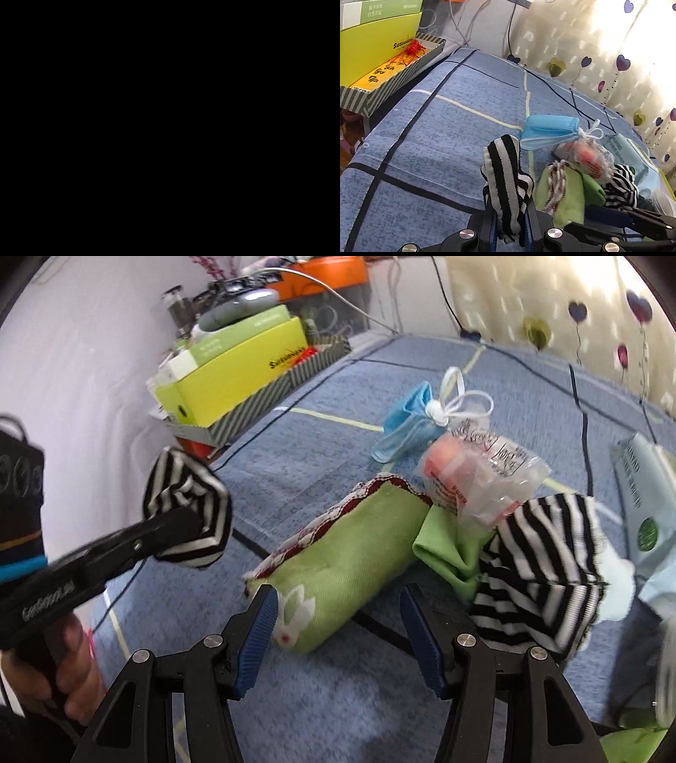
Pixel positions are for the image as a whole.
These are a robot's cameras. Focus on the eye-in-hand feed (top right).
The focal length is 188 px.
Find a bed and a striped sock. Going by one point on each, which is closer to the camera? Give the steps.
Bed: at (424, 165), depth ~ 17.3 cm
Striped sock: at (505, 185), depth ~ 9.7 cm
Depths: 9.7 < 17.3
Closer: striped sock
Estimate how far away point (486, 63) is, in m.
0.449
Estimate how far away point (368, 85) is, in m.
0.223
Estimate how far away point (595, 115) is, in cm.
55.7
